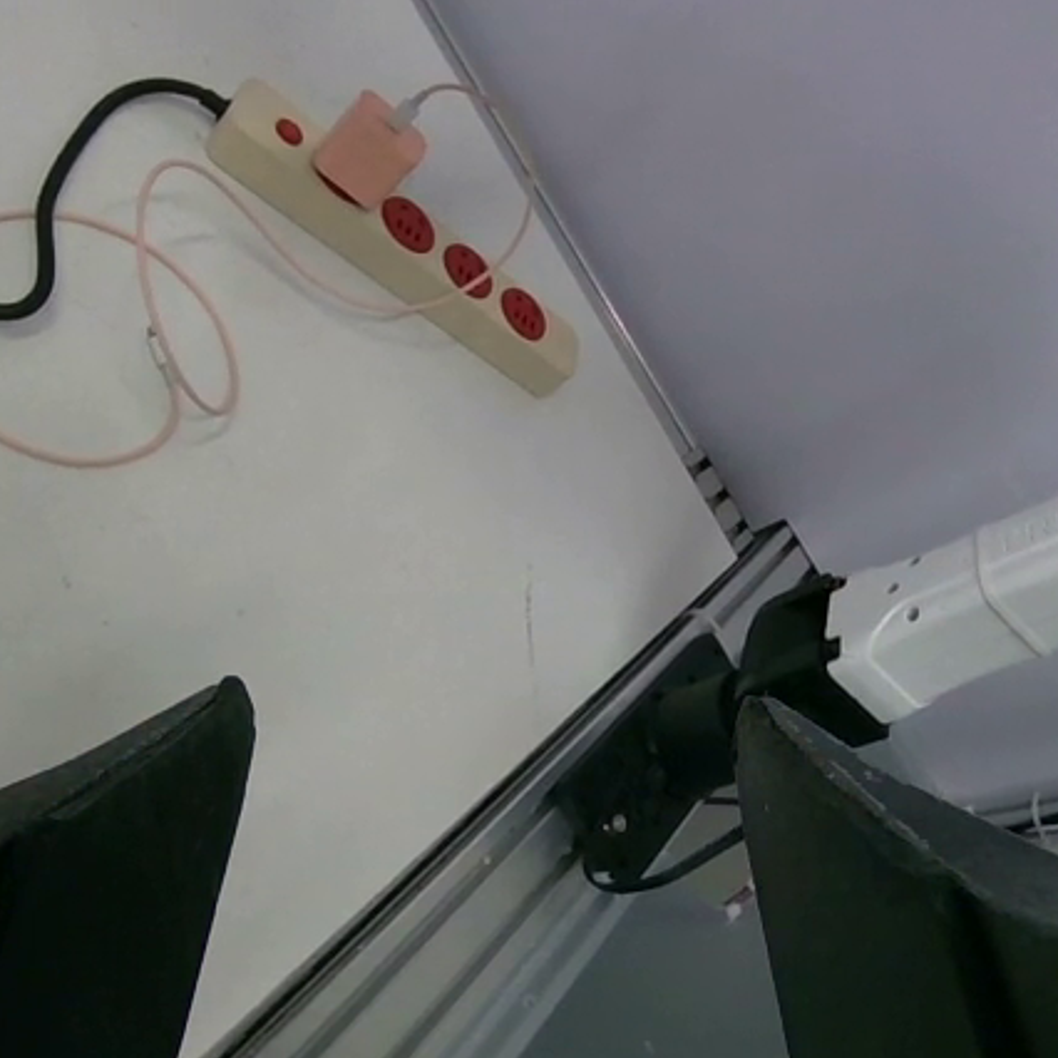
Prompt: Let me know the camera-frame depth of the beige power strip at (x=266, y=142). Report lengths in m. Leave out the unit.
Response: 0.505

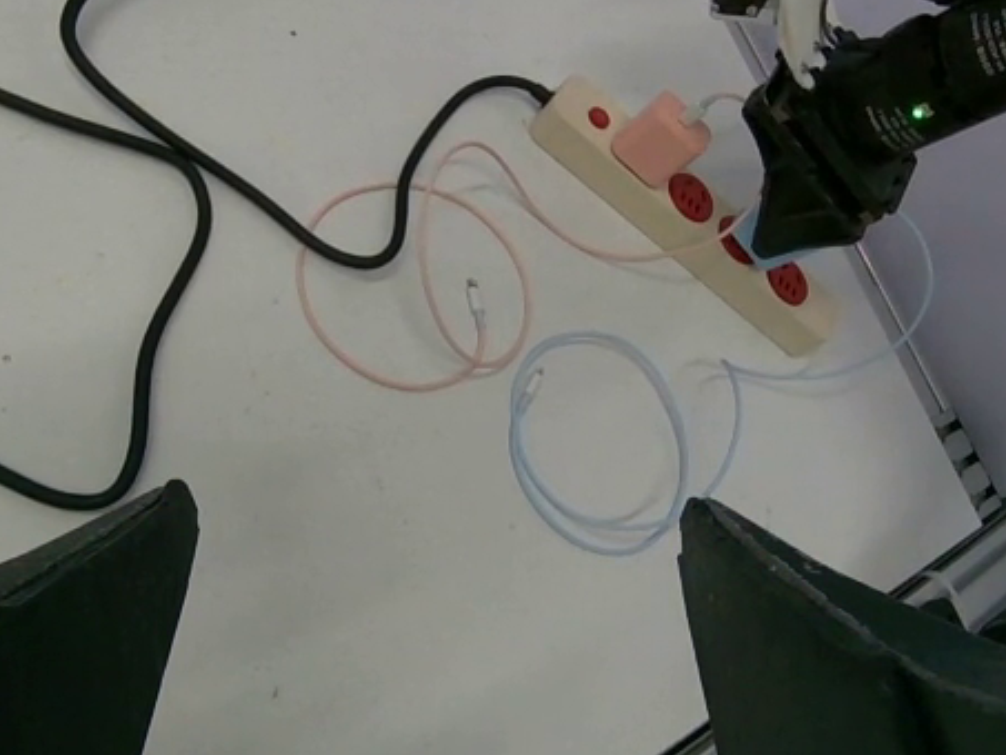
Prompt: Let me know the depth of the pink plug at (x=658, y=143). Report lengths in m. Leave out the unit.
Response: 0.524

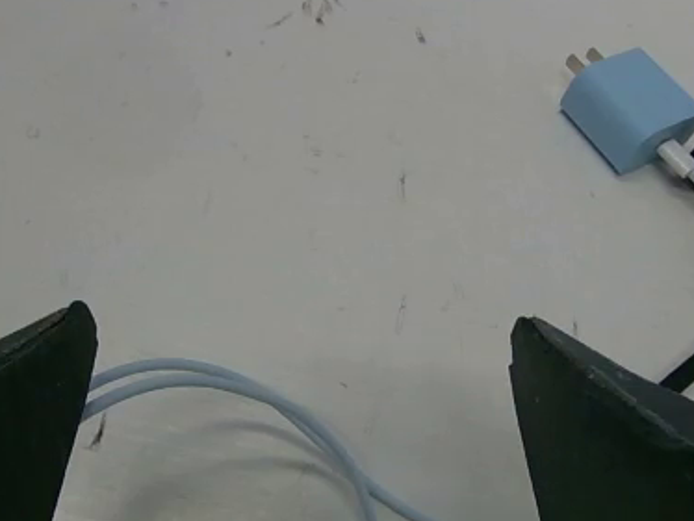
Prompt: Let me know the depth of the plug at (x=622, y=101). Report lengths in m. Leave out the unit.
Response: 0.301

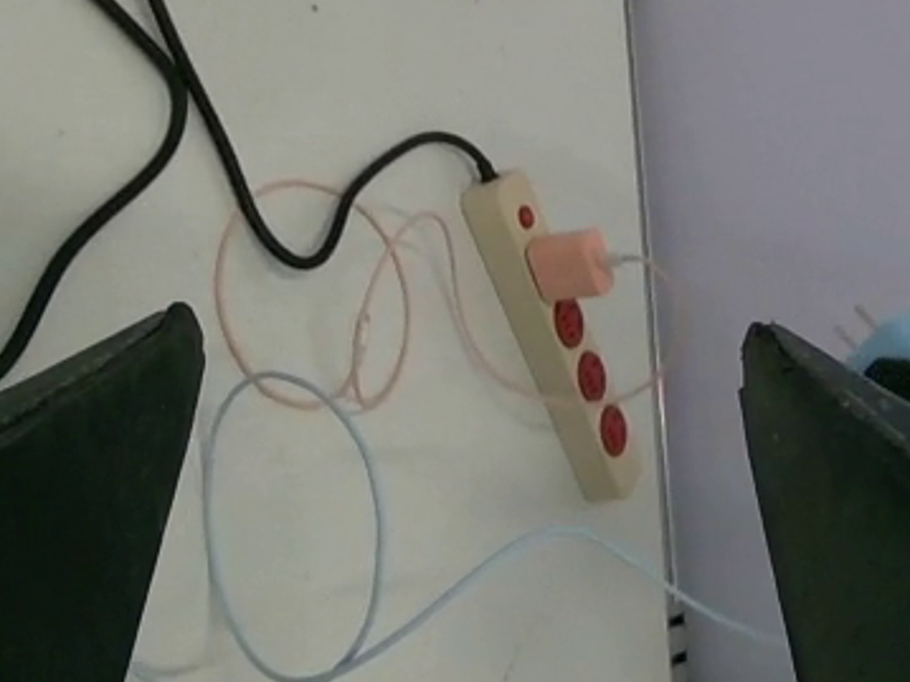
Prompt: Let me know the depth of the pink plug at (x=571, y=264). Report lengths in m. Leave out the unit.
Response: 0.632

